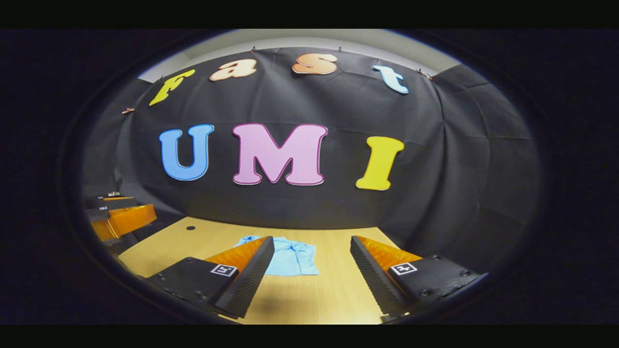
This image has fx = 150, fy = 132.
<question>Depth comparison between the spot at pixel (250, 262) and the spot at pixel (424, 141): which is farther? Tell me briefly.</question>
<answer>The spot at pixel (424, 141), I'd say.</answer>
<question>checking depth order, the spot at pixel (238, 133) or the spot at pixel (361, 184) nearer the camera? Tell me briefly.</question>
<answer>The spot at pixel (238, 133), I think.</answer>
<question>Need the farther of the spot at pixel (198, 234) and the spot at pixel (331, 96) from the camera. Tell me briefly.</question>
<answer>Probably the spot at pixel (198, 234).</answer>
<question>Does the spot at pixel (339, 236) fall at a range of less than 12 in from the camera?</question>
<answer>no</answer>
<question>For the log: distance between the spot at pixel (361, 184) and the spot at pixel (424, 141)? Tell me briefly.</question>
<answer>Looks like 17.5 in.</answer>
